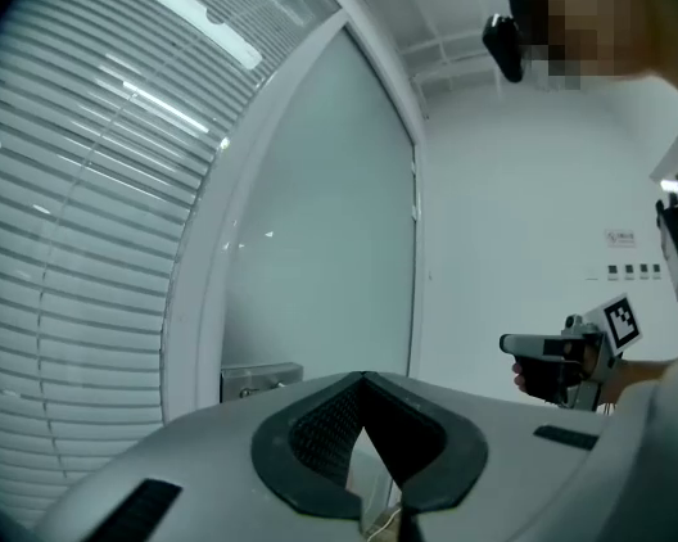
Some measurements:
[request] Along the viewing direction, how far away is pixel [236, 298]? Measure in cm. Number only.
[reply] 29
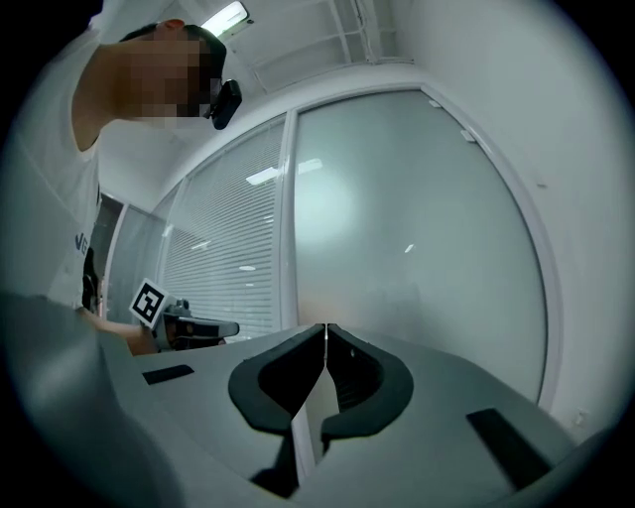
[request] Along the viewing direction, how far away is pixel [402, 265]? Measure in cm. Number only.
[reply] 42
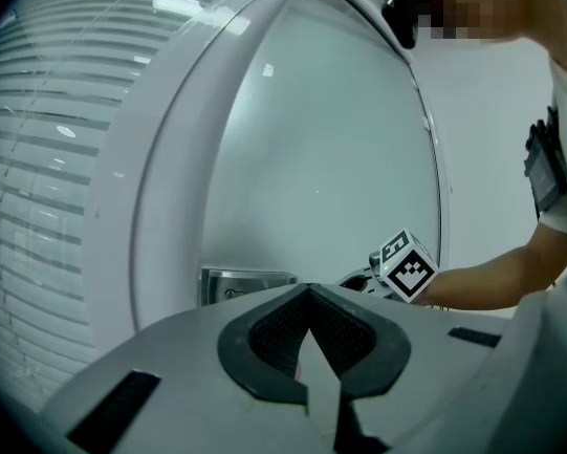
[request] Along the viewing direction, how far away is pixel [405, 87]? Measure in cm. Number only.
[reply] 49
